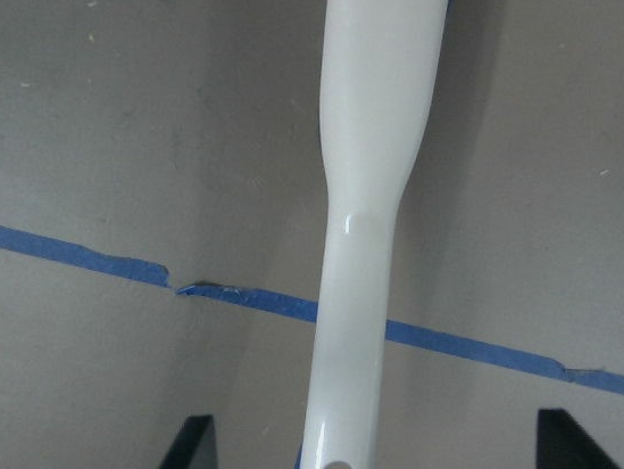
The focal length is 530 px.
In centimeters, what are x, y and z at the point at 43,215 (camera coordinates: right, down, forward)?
(-11.5, -0.8, 23.0)

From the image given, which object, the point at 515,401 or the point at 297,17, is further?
the point at 515,401

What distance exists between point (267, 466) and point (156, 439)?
0.179 feet

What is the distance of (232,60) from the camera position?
21.5 cm

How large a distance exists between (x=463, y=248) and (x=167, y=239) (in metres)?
0.130

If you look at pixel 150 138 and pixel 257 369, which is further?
pixel 257 369

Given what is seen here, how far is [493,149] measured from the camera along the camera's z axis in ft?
0.729

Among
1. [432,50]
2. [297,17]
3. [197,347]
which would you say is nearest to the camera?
[432,50]

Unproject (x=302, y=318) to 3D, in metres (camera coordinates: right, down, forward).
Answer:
(-0.004, 0.038, 0.240)

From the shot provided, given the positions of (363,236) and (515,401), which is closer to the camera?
(363,236)

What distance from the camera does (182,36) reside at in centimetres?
21.3

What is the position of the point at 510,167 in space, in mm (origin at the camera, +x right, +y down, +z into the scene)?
(86, -29, 224)

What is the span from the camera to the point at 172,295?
23.8 cm

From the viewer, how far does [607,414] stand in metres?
0.251

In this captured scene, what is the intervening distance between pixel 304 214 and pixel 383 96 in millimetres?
75

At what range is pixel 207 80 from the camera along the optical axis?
217 millimetres

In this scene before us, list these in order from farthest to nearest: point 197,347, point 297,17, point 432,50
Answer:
point 197,347
point 297,17
point 432,50

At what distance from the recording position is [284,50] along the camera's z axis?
0.214 m

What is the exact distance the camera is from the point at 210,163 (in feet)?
0.736

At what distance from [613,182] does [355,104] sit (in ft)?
0.432

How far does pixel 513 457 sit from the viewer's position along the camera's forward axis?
0.256 meters

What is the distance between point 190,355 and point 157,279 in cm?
3.9

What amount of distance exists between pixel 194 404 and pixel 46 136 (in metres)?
0.135
